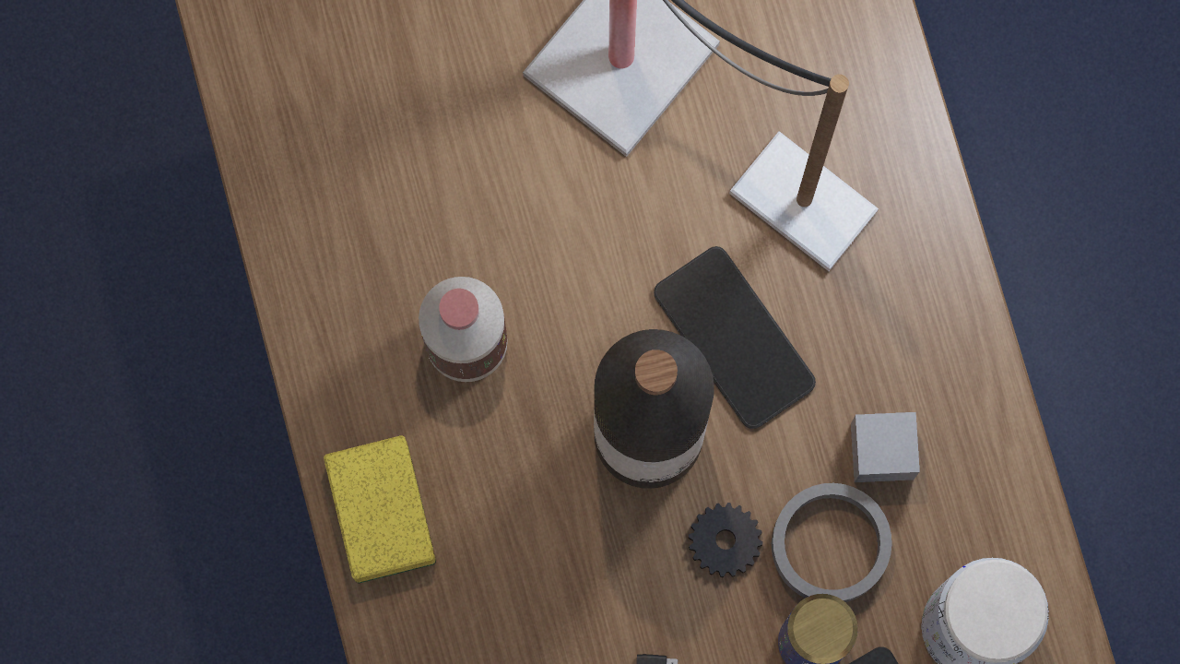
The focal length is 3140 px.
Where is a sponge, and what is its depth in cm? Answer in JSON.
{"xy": [379, 509], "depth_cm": 248.1}
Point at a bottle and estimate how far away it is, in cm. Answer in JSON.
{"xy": [463, 328], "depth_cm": 240.3}
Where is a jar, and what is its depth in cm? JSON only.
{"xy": [985, 615], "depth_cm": 235.2}
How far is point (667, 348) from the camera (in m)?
2.27
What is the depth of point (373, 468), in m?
2.49
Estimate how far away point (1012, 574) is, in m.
2.36
